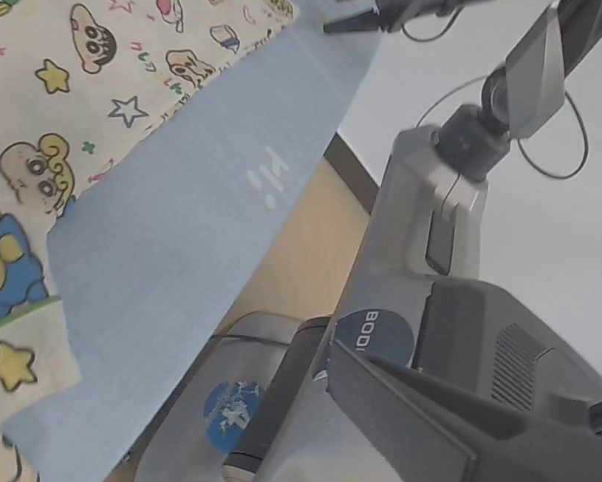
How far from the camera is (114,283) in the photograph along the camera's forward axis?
0.181 metres

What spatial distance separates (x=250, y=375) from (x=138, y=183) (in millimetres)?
353

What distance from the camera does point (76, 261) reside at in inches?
6.63

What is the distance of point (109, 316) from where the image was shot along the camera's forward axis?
17.6 centimetres

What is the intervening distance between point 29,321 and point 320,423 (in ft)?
0.617

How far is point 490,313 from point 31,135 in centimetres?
30.7

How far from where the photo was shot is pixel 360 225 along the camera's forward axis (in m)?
1.310

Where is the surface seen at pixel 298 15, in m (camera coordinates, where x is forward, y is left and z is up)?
(0.411, -0.011, 0.258)

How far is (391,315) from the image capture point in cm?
30.3

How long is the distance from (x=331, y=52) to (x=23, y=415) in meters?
0.481

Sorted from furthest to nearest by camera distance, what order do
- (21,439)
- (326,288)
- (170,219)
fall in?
(326,288) → (170,219) → (21,439)

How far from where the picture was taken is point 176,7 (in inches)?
10.91

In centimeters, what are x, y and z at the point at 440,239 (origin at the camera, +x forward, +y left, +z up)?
(42.7, -14.9, -0.1)

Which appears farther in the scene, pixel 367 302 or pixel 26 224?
pixel 367 302

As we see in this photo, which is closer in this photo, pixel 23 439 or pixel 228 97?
pixel 23 439

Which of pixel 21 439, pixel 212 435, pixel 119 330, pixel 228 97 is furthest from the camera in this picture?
pixel 212 435

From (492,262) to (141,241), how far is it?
1.372m

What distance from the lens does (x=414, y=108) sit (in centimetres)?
105.0

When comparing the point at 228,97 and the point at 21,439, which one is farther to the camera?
the point at 228,97

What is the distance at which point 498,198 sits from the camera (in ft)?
3.878

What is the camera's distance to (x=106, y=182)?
0.625 feet

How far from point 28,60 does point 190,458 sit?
17.07 inches

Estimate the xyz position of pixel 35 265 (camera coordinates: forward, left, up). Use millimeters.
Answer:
(145, 115, -16)
